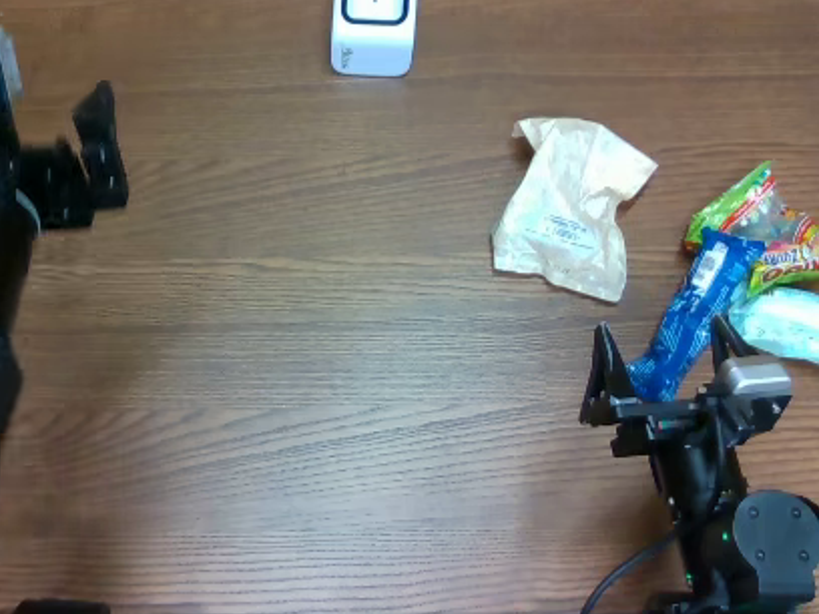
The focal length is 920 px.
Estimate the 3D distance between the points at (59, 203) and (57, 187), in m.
0.014
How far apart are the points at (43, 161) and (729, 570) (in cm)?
51.8
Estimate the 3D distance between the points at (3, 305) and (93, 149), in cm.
12.4
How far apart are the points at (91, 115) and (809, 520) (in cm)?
51.9
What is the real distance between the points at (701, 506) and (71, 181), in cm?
49.5
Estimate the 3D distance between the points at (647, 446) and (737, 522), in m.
0.121
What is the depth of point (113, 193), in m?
0.593
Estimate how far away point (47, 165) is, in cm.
54.8
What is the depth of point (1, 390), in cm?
46.9
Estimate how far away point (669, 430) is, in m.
0.673
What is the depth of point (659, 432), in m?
0.672
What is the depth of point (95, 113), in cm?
56.3
